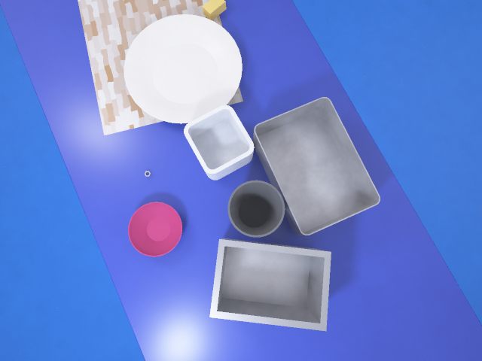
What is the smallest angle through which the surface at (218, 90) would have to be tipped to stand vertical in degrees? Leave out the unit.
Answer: 68
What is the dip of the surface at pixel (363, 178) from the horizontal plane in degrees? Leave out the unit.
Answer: 90
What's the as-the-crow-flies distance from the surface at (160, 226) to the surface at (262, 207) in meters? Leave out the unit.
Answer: 0.181
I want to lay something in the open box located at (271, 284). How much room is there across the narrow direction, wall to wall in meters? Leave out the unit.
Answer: 0.088
